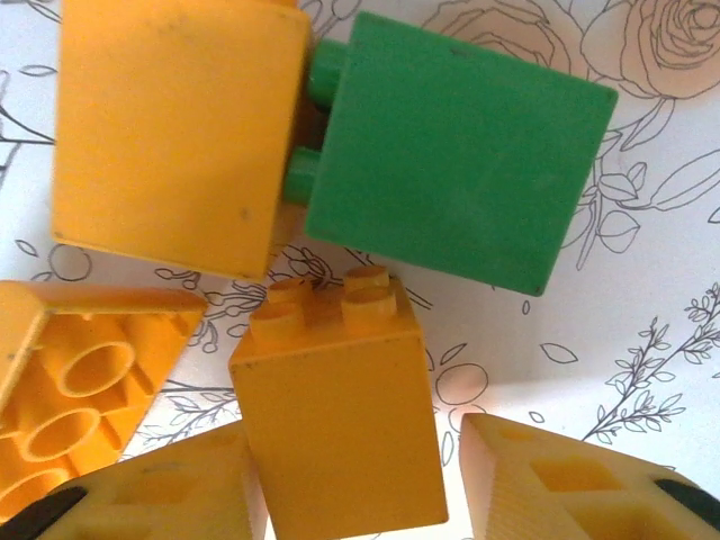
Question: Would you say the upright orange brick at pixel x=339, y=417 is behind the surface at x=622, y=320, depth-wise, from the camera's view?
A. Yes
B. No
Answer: B

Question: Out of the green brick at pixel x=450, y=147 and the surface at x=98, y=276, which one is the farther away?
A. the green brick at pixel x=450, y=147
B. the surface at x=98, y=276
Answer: B

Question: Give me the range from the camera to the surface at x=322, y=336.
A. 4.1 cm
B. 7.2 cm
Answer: B

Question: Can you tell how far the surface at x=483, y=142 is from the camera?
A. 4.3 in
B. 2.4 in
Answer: B

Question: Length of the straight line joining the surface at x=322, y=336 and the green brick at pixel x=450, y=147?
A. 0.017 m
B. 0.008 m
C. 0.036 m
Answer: C

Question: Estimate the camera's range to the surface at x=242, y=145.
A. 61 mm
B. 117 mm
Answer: A

